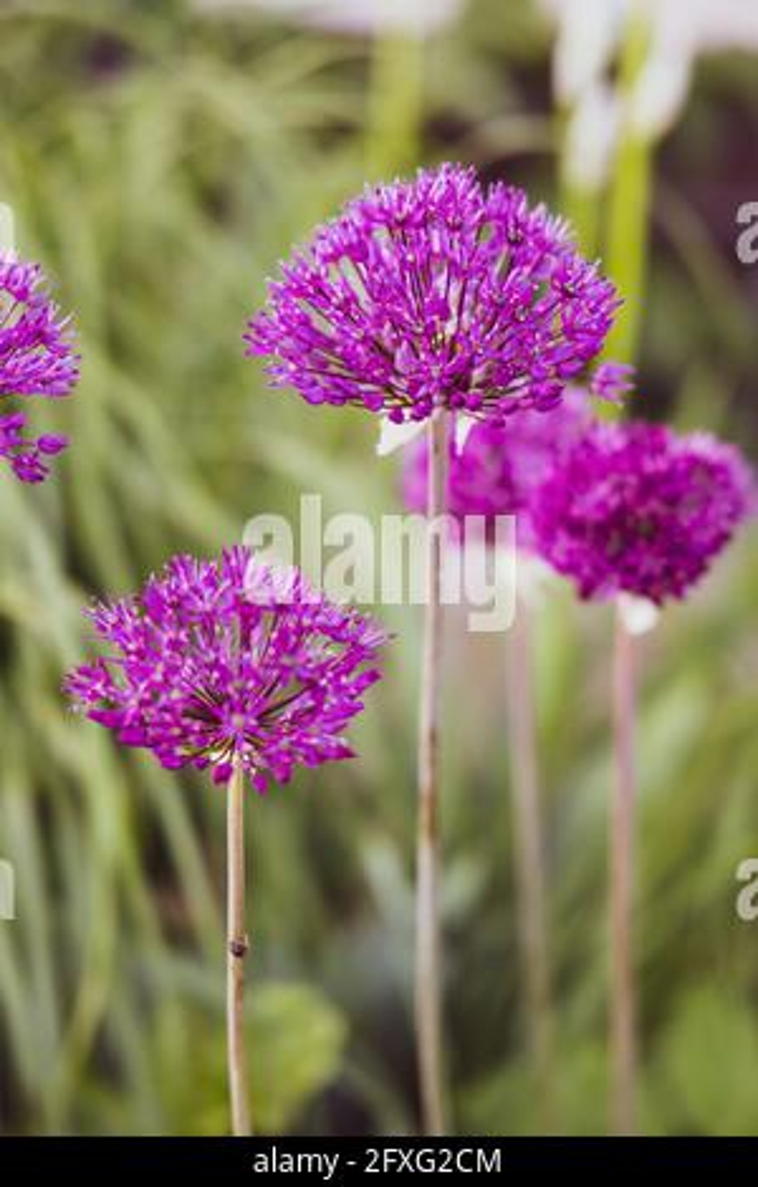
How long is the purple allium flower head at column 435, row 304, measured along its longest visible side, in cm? 8.1
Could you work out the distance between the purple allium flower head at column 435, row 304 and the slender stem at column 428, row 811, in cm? 13.6
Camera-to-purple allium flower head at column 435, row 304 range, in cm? 55.5
